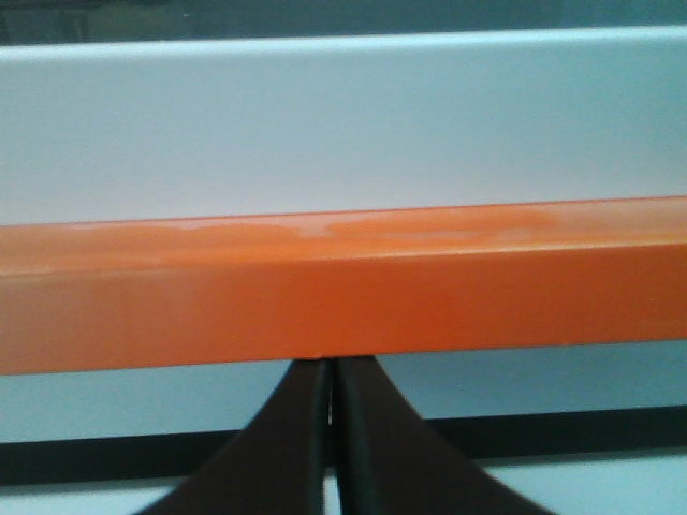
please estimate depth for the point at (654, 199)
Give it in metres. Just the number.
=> 0.124
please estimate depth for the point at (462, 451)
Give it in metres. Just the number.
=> 0.148
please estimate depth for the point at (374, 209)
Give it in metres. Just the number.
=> 0.119
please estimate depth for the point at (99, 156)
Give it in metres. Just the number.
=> 0.122
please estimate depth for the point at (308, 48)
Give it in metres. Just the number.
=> 0.113
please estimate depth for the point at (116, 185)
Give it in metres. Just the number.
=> 0.125
